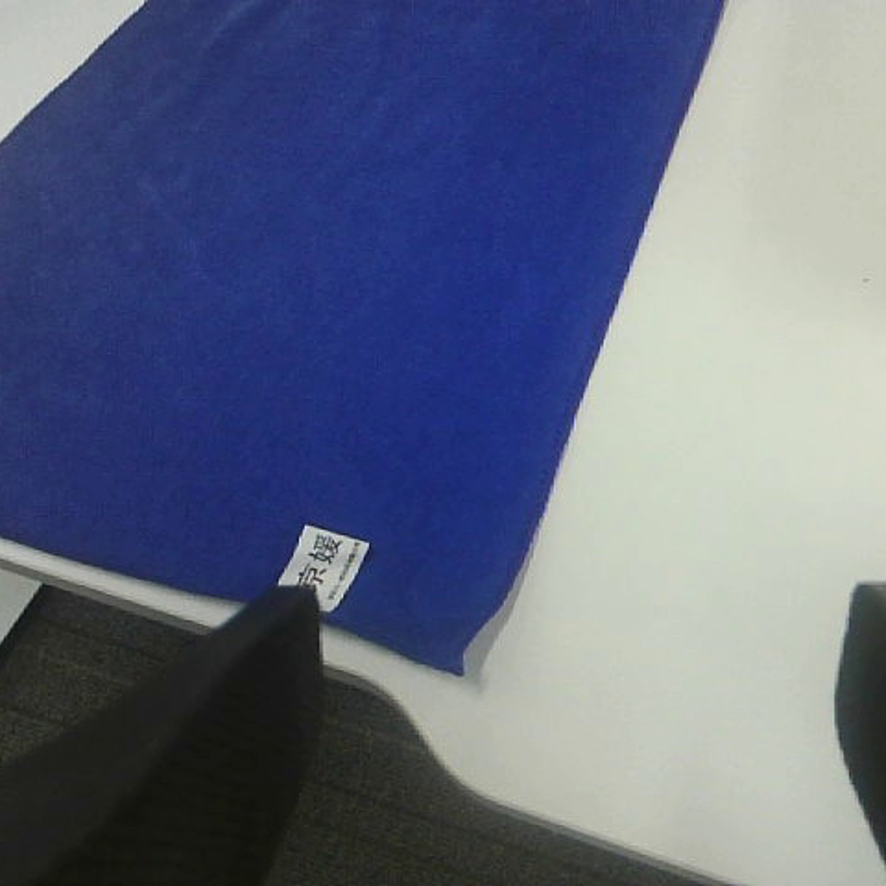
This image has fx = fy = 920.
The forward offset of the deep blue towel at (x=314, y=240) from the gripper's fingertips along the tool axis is three hundred forty millimetres.
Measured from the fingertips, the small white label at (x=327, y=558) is two hundred fifty millimetres away.
